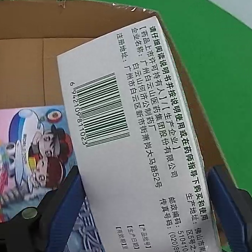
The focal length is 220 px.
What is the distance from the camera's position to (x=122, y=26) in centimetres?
32.4

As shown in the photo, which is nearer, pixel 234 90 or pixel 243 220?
pixel 243 220

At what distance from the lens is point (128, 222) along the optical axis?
10.3 centimetres

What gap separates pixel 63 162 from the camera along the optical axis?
0.205m

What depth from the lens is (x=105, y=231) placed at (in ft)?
0.351

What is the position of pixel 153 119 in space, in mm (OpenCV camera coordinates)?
(13, -3, 102)

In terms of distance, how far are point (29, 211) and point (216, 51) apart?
1.714 ft

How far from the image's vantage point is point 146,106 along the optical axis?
103 mm

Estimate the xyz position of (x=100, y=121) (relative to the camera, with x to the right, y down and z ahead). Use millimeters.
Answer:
(-13, -2, 110)

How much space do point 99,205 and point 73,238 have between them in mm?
98

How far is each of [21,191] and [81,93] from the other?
0.125 meters

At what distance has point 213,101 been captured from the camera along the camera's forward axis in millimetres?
383

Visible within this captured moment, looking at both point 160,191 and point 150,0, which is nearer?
point 160,191

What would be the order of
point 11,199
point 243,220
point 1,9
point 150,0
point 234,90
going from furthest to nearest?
point 150,0 → point 234,90 → point 1,9 → point 11,199 → point 243,220

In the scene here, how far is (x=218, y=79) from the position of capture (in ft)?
1.388

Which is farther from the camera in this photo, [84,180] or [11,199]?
[11,199]

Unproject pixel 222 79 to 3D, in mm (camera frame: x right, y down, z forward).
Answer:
(204, -97, 430)

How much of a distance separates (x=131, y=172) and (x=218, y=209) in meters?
0.045

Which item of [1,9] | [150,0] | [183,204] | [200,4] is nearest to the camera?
[183,204]

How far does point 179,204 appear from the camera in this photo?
96 mm

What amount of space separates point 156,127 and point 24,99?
215 mm

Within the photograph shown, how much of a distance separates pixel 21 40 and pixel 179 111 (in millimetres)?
298

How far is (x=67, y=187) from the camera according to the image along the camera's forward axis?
0.316 ft
